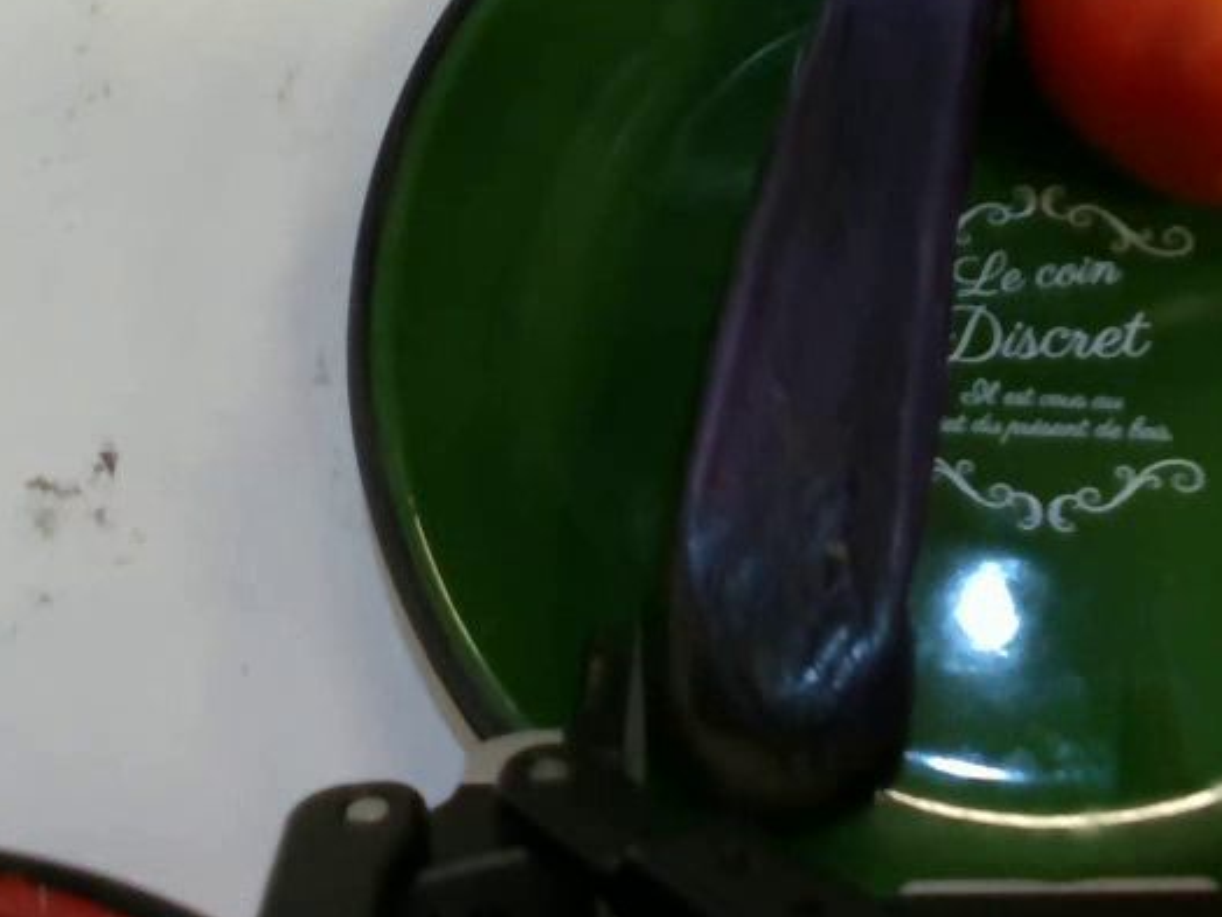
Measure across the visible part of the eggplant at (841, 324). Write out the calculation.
Physical size ≈ 3.5 cm
Edge pixels: (727, 307), (948, 340)
Size in pixels = √((948 − 727)² + (340 − 307)²) = 223 px
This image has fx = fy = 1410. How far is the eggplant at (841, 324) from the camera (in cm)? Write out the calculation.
Depth = focal length × physical size ÷ size in pixels = 1410 × 3.5 ÷ 223 = 22.1 cm
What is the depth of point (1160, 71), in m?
0.218
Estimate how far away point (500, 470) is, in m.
0.236
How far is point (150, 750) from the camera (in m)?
0.239
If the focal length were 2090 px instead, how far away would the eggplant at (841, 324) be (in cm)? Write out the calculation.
Depth = focal length × physical size ÷ size in pixels = 2090 × 3.5 ÷ 223 = 32.8 cm
